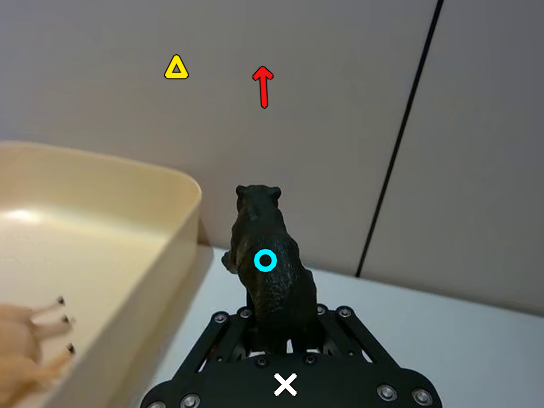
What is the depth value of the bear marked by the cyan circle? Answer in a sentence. From the lens, the bear marked by the cyan circle is about 5.6 inches away.
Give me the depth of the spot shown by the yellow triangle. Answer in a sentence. By my estimate, the spot shown by the yellow triangle is 11.1 inches from the camera.
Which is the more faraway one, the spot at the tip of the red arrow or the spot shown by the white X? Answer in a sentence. For the spot at the tip of the red arrow versus the spot shown by the white X, the deeper object is the spot at the tip of the red arrow.
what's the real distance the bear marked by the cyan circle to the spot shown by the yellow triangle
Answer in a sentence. The distance of the bear marked by the cyan circle from the spot shown by the yellow triangle is about 8.2 inches.
